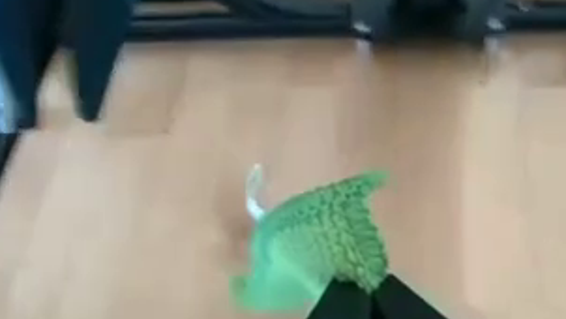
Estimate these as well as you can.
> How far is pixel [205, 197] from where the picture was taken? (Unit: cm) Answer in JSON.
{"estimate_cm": 47.6}
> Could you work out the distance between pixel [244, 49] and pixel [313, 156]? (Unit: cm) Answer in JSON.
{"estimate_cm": 14.3}
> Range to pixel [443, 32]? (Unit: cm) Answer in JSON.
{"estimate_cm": 51.5}
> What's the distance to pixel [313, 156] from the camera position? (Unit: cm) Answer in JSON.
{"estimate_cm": 48.2}
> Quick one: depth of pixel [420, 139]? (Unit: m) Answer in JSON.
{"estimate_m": 0.473}
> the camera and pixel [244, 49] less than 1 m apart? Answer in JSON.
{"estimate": true}
